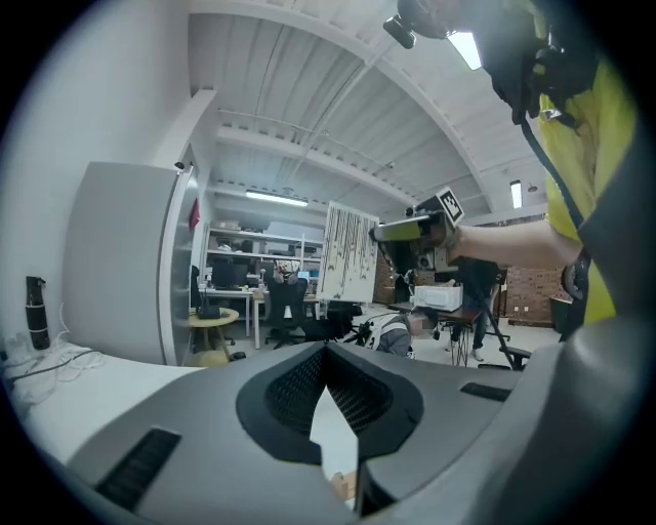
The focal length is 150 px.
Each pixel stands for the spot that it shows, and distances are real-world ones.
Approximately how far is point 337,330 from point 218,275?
7.275 ft

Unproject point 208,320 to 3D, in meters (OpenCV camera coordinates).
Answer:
(-0.941, 0.461, 0.999)

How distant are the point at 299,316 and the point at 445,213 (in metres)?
2.063

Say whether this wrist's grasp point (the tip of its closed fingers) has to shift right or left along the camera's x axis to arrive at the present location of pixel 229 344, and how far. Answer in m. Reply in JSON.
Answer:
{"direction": "left", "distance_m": 1.487}

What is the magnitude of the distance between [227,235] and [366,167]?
3.155 metres

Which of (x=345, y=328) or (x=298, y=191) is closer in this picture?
(x=345, y=328)

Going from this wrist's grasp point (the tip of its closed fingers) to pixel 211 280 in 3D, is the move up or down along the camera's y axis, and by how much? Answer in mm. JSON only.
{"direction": "down", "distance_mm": 271}

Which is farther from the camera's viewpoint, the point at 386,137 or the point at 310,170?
the point at 310,170

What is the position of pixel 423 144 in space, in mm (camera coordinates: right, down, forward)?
(1332, -1647, 1642)

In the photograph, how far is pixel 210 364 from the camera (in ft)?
3.440

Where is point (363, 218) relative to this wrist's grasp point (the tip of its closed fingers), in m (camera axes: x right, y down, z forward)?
(0.048, -0.122, 0.128)

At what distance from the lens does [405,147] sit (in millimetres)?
1777

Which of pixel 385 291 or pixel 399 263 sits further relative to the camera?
pixel 385 291

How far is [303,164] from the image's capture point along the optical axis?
2.388 m

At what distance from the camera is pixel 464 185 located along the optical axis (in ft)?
7.454

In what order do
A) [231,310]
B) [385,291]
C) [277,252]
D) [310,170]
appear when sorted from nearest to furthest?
[231,310] < [310,170] < [277,252] < [385,291]

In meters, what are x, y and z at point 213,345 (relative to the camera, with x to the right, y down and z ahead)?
(-1.639, 1.193, 1.764)

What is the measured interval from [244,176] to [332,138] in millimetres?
1956

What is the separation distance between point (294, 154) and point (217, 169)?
5.638 ft

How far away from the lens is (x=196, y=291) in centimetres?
177.6

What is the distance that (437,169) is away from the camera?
2.092 metres

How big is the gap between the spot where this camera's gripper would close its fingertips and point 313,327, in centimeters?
194.0

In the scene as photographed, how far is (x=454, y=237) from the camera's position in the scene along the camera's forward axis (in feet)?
0.709

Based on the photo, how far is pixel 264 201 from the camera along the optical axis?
11.790ft

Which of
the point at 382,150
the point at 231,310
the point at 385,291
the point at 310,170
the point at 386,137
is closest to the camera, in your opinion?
the point at 231,310

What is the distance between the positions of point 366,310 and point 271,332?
301.8 centimetres

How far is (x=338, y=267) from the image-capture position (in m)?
0.228
